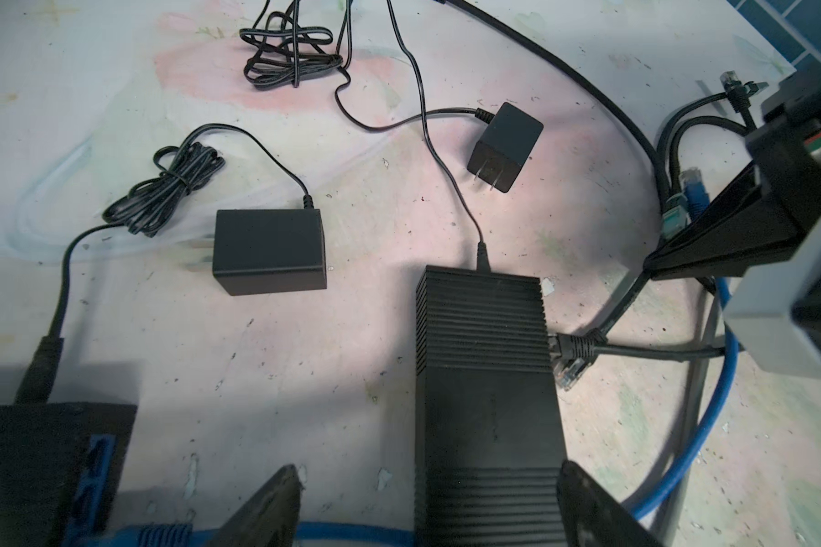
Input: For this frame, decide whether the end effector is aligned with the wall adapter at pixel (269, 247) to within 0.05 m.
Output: No.
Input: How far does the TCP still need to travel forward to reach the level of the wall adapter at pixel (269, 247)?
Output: The wall adapter at pixel (269, 247) is 3.3 in ahead.
